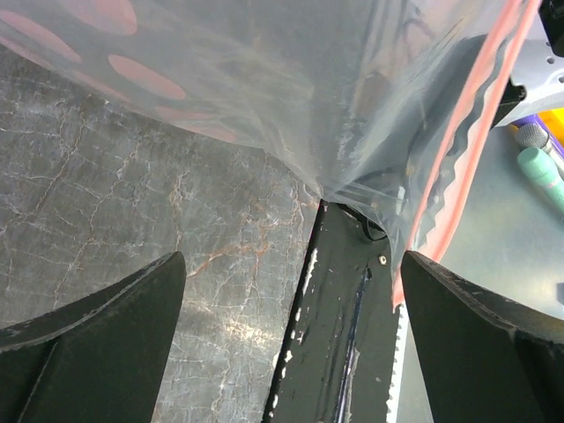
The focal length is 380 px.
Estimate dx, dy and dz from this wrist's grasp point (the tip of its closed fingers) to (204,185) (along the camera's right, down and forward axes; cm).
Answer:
(-6.5, -3.9, 15.0)

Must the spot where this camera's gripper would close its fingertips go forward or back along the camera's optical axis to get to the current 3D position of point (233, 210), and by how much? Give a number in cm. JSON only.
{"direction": "forward", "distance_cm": 15.7}

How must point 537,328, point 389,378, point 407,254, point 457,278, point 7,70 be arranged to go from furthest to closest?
point 389,378 → point 7,70 → point 407,254 → point 457,278 → point 537,328

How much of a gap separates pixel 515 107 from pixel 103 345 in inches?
13.35

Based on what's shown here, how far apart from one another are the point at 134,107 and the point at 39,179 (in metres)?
0.08

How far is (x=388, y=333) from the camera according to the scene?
355 mm

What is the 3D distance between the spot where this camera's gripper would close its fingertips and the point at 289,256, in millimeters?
175

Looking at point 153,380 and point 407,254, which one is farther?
point 407,254

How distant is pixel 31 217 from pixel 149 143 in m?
0.09

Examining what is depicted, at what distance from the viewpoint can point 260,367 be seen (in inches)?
11.07

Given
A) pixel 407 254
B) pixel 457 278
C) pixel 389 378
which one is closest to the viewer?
pixel 457 278

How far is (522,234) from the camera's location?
562 mm

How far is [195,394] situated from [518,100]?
32.6 cm

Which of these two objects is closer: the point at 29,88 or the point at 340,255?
the point at 29,88

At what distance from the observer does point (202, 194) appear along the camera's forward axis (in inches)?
11.67

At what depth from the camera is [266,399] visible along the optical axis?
0.28 metres

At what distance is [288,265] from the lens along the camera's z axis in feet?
1.05

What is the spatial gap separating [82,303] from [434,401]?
10.1 centimetres

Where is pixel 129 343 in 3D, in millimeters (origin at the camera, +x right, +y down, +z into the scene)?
(-39, 34, 99)

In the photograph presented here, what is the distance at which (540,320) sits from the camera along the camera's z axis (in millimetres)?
79

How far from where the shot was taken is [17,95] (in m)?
0.25

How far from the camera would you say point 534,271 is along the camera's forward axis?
21.69 inches

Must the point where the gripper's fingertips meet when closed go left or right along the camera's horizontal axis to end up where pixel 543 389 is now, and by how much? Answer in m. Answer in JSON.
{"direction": "right", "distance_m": 0.040}

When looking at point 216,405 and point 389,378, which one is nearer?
point 216,405

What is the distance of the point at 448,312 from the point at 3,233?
237 mm

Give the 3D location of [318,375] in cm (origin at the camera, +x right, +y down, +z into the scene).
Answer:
(3.0, 13.2, 30.4)

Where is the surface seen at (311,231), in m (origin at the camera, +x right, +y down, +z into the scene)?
(0.027, 0.018, 0.344)
